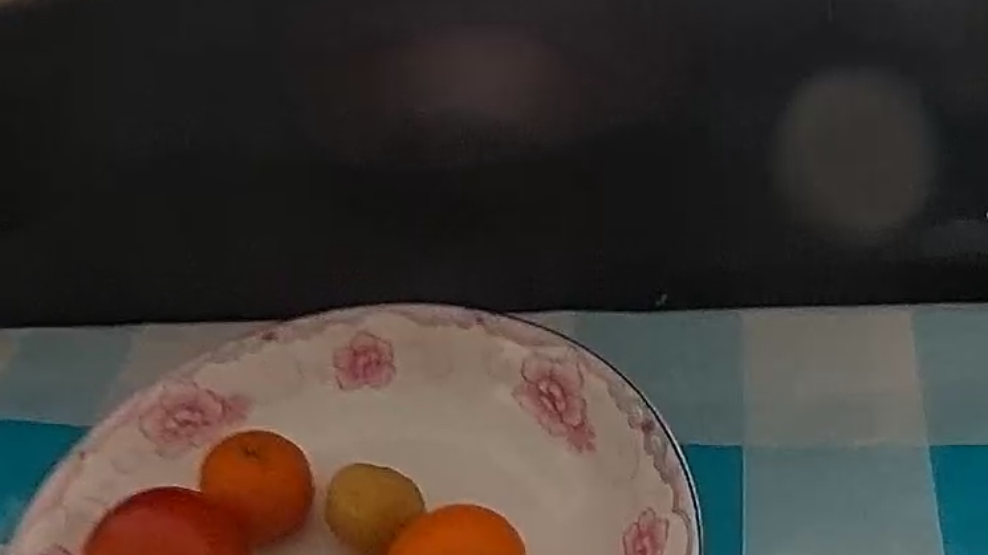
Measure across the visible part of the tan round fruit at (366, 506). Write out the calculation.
Physical span ≈ 2.4 cm
Endpoints: (338, 538), (398, 471)
Span in the image = √((398 − 338)² + (538 − 471)²) = 90 px
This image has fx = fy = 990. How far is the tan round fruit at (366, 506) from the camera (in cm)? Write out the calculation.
Distance from the camera = focal length × physical span ÷ span in the image = 990 × 2.4 ÷ 90 = 26.4 cm
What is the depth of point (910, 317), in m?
0.296
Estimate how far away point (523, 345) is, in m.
0.286
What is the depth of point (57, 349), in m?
0.383
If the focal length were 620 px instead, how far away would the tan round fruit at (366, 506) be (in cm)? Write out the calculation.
Distance from the camera = focal length × physical span ÷ span in the image = 620 × 2.4 ÷ 90 = 16.5 cm
